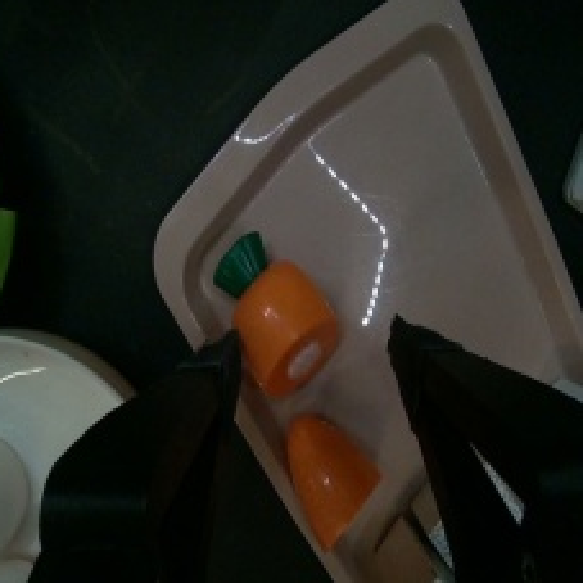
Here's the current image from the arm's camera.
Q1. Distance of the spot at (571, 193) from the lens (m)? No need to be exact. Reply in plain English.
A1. The range from the camera to the spot at (571, 193) is 0.20 m.

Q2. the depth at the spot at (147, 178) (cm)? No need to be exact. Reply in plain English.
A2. The depth of the spot at (147, 178) is 17 cm.

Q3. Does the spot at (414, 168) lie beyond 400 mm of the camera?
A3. no

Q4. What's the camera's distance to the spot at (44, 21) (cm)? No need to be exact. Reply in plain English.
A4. In camera coordinates, the spot at (44, 21) has a depth of 16 cm.

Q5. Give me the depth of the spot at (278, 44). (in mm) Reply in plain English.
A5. The range from the camera to the spot at (278, 44) is 176 mm.

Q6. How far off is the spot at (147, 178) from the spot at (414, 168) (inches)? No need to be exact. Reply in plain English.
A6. The estimated distance from the spot at (147, 178) to the spot at (414, 168) is 5 in.

